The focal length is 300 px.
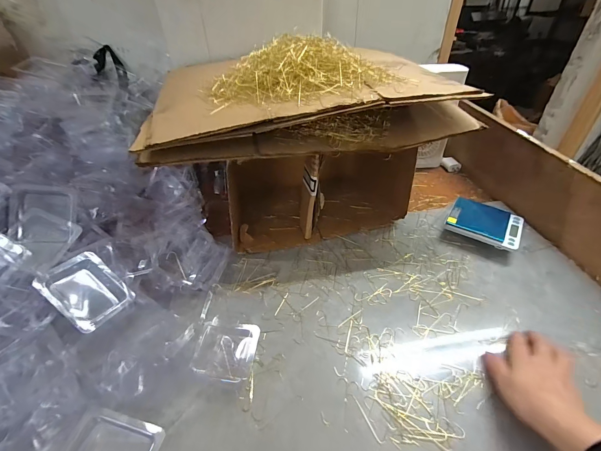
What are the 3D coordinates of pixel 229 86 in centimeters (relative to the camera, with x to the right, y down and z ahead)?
(-11.7, -22.8, 49.7)

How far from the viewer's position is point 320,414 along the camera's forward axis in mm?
373

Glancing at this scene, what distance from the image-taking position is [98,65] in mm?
733

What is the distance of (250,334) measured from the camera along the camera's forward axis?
45.5 cm

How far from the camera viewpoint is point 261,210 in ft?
2.286

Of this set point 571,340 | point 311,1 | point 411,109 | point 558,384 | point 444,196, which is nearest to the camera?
point 558,384

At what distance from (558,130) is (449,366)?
1458 millimetres

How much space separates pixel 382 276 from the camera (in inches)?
21.41

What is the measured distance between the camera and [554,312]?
0.474m

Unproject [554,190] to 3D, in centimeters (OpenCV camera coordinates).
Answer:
(49.9, -6.9, 59.6)

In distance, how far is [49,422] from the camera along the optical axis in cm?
37.5

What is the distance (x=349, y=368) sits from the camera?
41.7cm

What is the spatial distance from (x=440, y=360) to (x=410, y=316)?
7.4 cm

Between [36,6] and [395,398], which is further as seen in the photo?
[36,6]

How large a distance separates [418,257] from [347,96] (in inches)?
12.62

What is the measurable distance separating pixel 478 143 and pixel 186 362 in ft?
2.671

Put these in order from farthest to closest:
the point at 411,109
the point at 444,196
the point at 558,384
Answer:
the point at 444,196 > the point at 411,109 > the point at 558,384

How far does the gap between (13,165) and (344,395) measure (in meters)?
0.583

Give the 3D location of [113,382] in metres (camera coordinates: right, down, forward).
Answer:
(-0.247, 0.207, 0.400)

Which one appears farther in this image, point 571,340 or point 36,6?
point 36,6

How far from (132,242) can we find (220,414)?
0.892 feet

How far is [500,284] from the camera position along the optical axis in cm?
52.6

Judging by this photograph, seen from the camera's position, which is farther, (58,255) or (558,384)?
(58,255)
